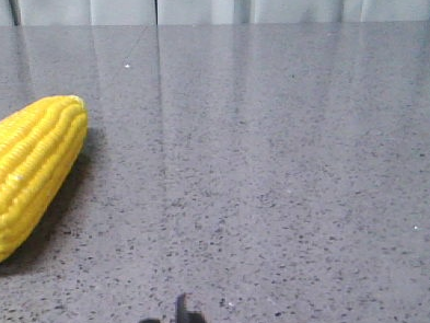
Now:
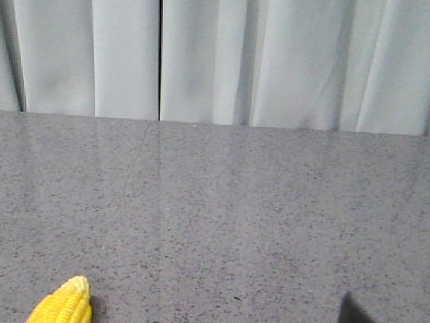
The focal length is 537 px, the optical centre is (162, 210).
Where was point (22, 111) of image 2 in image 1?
[17, 25]
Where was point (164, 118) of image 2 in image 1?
[162, 23]
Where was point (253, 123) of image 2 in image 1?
[254, 21]
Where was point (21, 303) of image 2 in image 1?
hidden
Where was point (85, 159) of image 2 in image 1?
[82, 49]
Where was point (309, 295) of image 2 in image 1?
[318, 116]
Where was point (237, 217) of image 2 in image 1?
[240, 75]
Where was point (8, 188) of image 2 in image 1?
[2, 69]
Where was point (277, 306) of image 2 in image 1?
[285, 125]
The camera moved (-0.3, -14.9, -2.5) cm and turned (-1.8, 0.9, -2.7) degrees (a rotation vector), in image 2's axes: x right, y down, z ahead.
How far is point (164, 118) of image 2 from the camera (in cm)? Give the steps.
In image 1: (162, 23)
Lens distortion: small
Without the rotation = (162, 23) rotated by (1.8, -0.9, 2.7) degrees = (163, 4)
Parallax in y = 4 − 118 = -114 px
Pixels from centre = 4 − 210 = -206 px
Depth = (focal length × move down − pixels from centre × move ahead) / parallax = (537 × (-14.9) − (-206) × (-2.5)) / (-114) = (-8001.3 − 515) / (-114) = -8516.3 / (-114) = 74.7 cm
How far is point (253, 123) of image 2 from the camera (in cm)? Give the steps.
In image 1: (254, 21)
Lens distortion: small
Without the rotation = (254, 21) rotated by (1.8, -0.9, 2.7) degrees = (256, 7)
Parallax in y = 7 − 123 = -116 px
Pixels from centre = 7 − 210 = -203 px
Depth = (focal length × move down − pixels from centre × move ahead) / parallax = (537 × (-14.9) − (-203) × (-2.5)) / (-116) = (-8001.3 − 507.5) / (-116) = -8508.8 / (-116) = 73.4 cm
